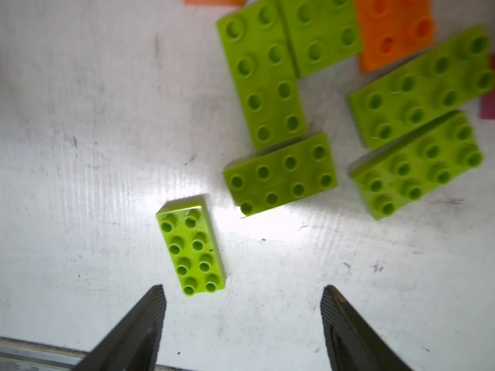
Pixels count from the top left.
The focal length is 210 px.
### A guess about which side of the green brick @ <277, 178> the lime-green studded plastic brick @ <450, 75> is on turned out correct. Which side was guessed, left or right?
Right

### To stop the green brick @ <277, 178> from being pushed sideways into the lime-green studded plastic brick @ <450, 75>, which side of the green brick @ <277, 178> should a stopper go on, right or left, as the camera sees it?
Right

